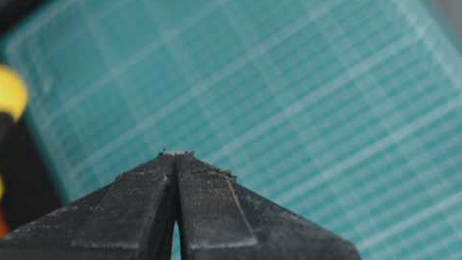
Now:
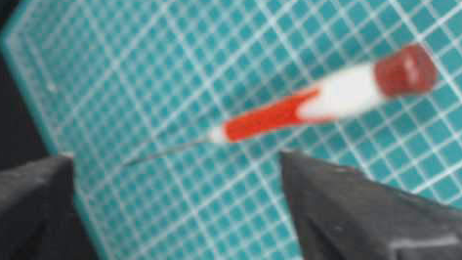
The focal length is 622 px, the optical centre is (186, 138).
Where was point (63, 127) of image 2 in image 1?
[51, 119]
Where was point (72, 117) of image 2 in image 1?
[62, 112]
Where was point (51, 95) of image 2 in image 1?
[43, 94]
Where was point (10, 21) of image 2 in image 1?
[13, 33]
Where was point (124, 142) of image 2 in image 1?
[111, 132]
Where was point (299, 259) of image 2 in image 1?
hidden
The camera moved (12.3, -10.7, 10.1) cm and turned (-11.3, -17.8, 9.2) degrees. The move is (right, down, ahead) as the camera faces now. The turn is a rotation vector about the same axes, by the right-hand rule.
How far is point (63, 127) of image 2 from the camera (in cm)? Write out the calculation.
Match in image 1: (51, 119)
Lens distortion: small
Without the rotation = (51, 119) rotated by (11.3, 17.8, -9.2) degrees = (234, 2)
Disparity in x = 234 − 63 = 171 px
Pixels from centre = 234 − 186 = 48 px
Depth = (focal length × move right − pixels from centre × move ahead) / disparity = (622 × 12.3 − 48 × 10.1) / 171 = (7650.6 − 484.8) / 171 = 7165.8 / 171 = 41.9 cm
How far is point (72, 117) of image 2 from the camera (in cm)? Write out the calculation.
Match in image 1: (62, 112)
Lens distortion: small
Without the rotation = (62, 112) rotated by (11.3, 17.8, -9.2) degrees = (244, -8)
Disparity in x = 244 − 72 = 172 px
Pixels from centre = 244 − 186 = 58 px
Depth = (focal length × move right − pixels from centre × move ahead) / disparity = (622 × 12.3 − 58 × 10.1) / 172 = (7650.6 − 585.8) / 172 = 7064.8 / 172 = 41.1 cm
